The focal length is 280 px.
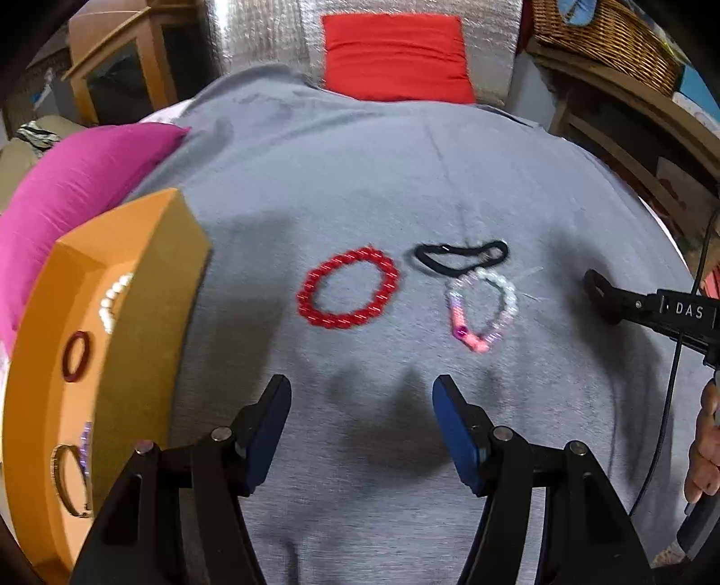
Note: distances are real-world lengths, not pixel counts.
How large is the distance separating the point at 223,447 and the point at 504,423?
0.129 metres

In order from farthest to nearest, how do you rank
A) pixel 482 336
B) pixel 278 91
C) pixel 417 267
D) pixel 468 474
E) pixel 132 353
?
pixel 278 91, pixel 417 267, pixel 482 336, pixel 132 353, pixel 468 474

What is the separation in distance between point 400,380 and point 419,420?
24 millimetres

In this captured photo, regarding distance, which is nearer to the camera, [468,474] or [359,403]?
[468,474]

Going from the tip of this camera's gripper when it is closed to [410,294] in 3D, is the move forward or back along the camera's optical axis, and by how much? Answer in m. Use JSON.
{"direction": "forward", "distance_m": 0.040}

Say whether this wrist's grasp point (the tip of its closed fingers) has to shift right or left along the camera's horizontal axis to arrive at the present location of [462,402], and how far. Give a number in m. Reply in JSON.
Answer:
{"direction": "right", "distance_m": 0.038}

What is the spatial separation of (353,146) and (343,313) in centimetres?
24.0

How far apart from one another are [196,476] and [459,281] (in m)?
0.171

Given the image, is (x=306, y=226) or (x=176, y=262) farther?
(x=306, y=226)

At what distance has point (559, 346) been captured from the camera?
142mm

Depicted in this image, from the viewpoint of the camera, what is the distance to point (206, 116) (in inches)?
13.27

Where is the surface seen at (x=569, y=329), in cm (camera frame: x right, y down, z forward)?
(14.4, 1.4, 14.8)

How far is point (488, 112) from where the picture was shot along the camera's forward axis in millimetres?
448

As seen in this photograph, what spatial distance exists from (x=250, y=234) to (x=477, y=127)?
407 mm

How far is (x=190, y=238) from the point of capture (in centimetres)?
16.5

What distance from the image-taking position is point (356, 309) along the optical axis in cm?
16.6

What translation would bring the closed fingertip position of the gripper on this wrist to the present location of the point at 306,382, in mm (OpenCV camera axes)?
(-28, 5, 13)

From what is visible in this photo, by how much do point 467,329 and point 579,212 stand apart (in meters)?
0.239

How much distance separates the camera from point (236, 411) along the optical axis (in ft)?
0.441

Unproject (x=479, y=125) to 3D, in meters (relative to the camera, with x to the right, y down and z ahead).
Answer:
(0.208, -0.318, 0.368)

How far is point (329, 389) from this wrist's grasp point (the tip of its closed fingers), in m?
0.020

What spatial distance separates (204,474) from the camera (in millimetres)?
58

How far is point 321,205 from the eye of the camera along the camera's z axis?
22.5 cm

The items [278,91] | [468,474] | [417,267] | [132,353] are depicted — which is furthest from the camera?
[278,91]

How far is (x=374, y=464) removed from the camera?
117 millimetres

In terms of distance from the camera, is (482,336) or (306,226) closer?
(482,336)

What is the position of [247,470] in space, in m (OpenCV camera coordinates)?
(-0.033, 0.048, 0.067)
